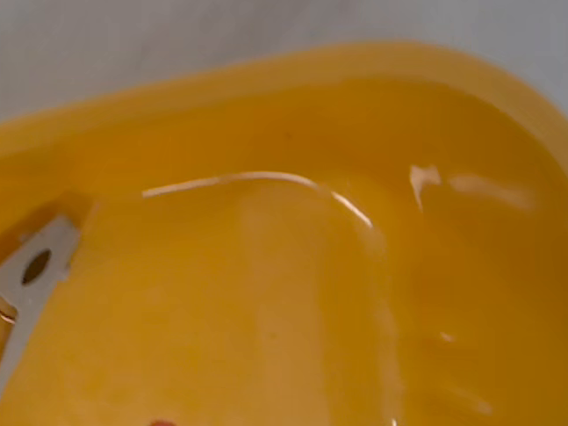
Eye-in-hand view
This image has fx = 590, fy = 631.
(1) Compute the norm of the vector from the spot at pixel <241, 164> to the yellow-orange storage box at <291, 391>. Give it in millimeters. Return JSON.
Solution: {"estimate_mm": 64}
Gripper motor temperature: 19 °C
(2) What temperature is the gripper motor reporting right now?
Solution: 19 °C
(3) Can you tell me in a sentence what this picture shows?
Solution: It is a close-up view into a shiny yellow-orange container with a rounded corner, with part of a grey piece at the left edge.
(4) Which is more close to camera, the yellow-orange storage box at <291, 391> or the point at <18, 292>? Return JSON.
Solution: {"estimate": "point at <18, 292>"}
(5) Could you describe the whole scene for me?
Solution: A glossy yellow-orange container with a rounded rim fills most of the view, and a blurry grey surface lies beyond it. At the left edge is part of a light grey piece with a dark oval hole in it. A small bit of something reddish just peeks in at the bottom.
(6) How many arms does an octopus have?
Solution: An octopus has eight arms.
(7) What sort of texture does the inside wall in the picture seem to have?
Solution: Smooth and glossy
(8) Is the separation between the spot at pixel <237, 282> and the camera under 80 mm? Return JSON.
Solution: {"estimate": false}
